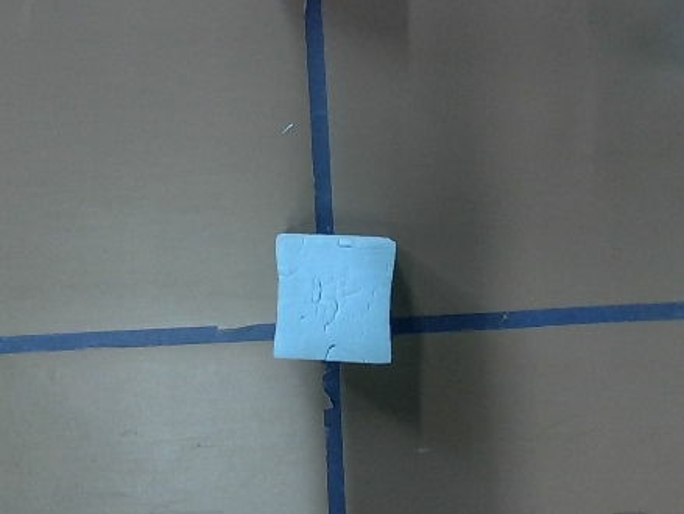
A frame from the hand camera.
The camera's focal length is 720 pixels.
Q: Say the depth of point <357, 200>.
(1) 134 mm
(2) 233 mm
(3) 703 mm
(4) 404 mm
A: 4
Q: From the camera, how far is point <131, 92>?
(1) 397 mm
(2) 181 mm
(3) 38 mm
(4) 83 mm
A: 1
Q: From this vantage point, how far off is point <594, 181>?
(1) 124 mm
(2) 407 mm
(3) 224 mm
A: 2
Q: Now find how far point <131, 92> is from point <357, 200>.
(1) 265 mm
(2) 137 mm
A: 2
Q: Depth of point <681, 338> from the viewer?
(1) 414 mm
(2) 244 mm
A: 1
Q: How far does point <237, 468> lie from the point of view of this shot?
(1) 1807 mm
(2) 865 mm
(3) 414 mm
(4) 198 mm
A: 3
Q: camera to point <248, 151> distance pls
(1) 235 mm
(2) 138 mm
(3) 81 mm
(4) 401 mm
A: 4
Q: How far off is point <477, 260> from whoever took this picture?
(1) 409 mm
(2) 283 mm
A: 1
